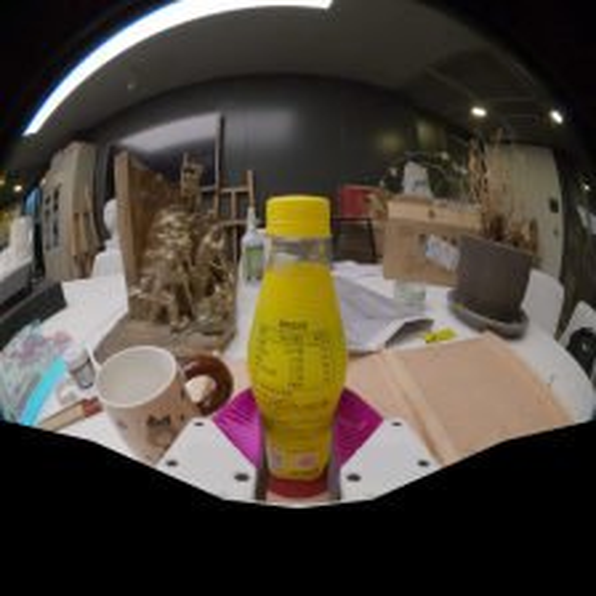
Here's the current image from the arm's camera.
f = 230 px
Q: If this image had been mistakenly mirrored left-to-right, on which side of the white mug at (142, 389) would the yellow bottle at (296, 344) appear, left or right?
A: left
Q: For an observer way out past the yellow bottle at (296, 344) and the white mug, facing the camera, which would be the foreground object, the yellow bottle at (296, 344) or the white mug?
A: the white mug
Q: If the arm is centered on the yellow bottle at (296, 344) and needs to be centered on the white mug, does it move right or left in the camera view?
A: left
